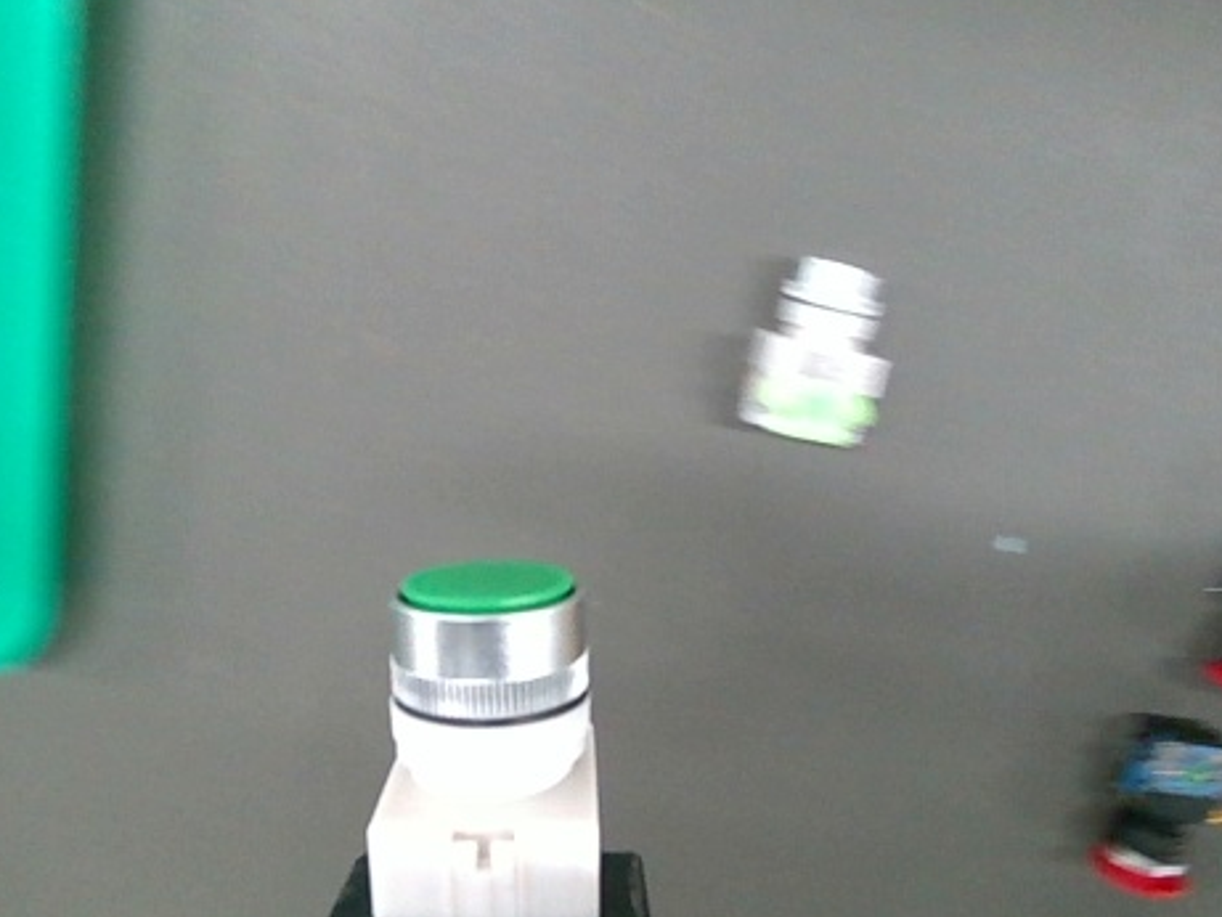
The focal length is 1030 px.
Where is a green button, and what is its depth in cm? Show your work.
Pixel: (489, 587)
Edge pixels: (401, 587), (573, 587)
Apparent size = 573 - 401 = 172 px
Physical size ≈ 2.4 cm
Distance = focal length × physical size / apparent size = 1030 × 2.4 / 172 = 14.4 cm
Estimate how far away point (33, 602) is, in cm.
40.0
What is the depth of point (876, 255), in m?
0.385
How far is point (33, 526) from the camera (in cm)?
38.8
